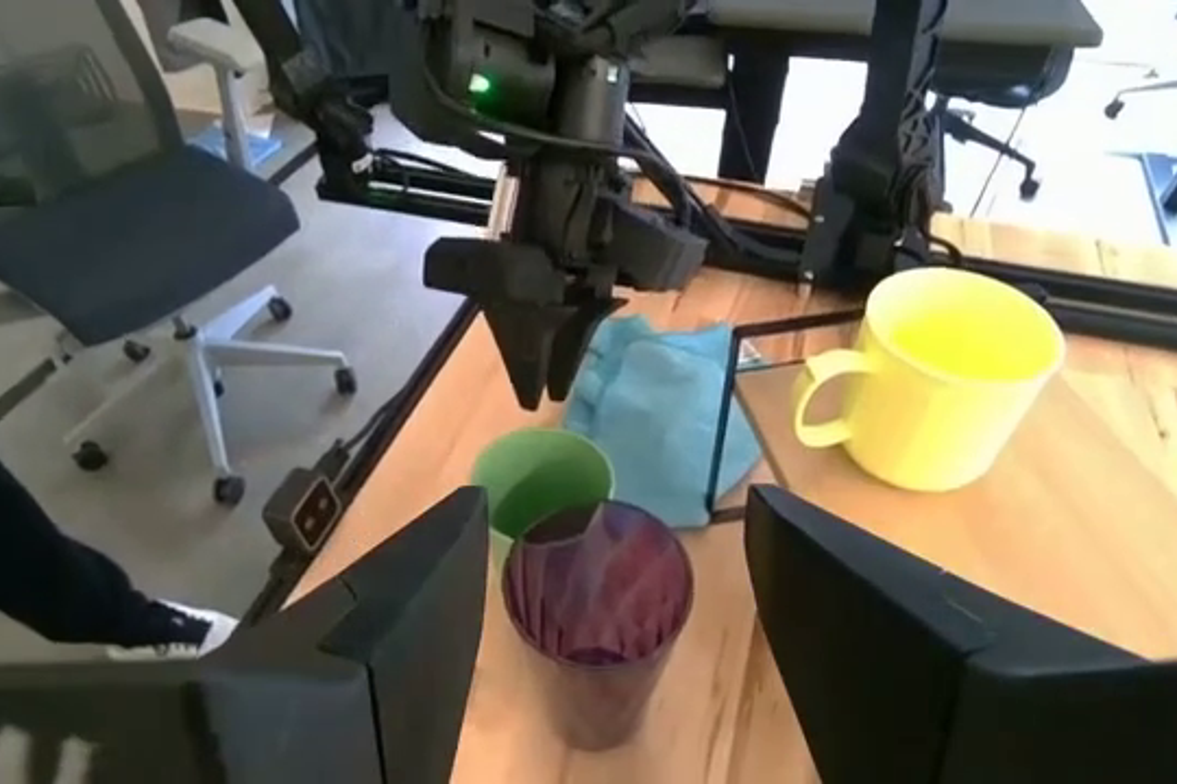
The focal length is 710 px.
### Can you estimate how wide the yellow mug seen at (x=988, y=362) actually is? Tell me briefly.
In reality, the yellow mug seen at (x=988, y=362) is 9.0 centimeters wide.

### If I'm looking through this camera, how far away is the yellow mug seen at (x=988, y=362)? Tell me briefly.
The yellow mug seen at (x=988, y=362) has a depth from the camera of 36.6 centimeters.

